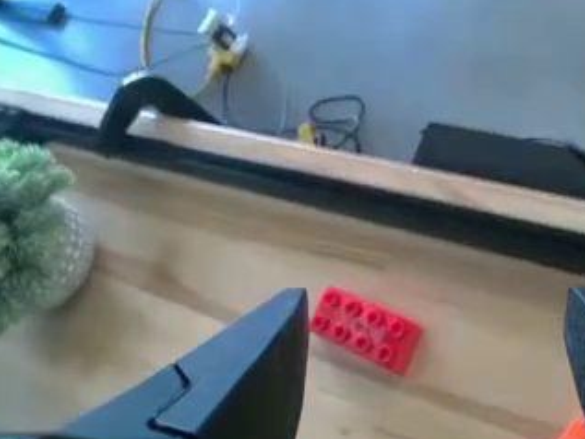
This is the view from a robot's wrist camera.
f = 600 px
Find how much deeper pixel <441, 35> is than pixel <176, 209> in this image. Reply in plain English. Roughly 100.7 centimeters farther from the camera.
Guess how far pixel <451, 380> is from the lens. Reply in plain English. The camera is 34.8 centimeters from pixel <451, 380>.
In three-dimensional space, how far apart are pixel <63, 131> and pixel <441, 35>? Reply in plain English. Just about 117.2 centimeters.
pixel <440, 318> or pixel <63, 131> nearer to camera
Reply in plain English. Pixel <440, 318>.
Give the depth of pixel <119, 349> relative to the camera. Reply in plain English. Roughly 47.1 centimeters.
